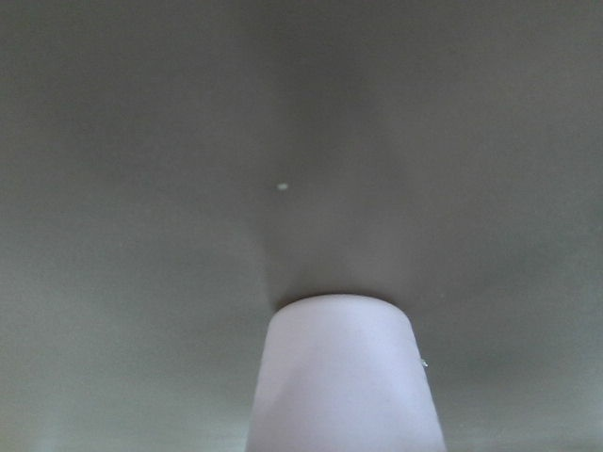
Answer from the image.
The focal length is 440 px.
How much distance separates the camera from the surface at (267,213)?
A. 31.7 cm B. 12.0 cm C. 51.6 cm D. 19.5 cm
B. 12.0 cm
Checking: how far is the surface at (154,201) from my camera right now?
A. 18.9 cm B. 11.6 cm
B. 11.6 cm
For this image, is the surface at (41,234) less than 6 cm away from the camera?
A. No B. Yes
A. No
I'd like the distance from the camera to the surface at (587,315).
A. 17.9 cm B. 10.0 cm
A. 17.9 cm
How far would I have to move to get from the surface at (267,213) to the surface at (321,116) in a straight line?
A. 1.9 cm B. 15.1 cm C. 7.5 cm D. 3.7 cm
D. 3.7 cm
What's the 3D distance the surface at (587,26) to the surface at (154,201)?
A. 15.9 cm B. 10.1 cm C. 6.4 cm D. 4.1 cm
B. 10.1 cm
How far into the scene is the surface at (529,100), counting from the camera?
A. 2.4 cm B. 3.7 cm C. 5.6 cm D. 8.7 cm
D. 8.7 cm
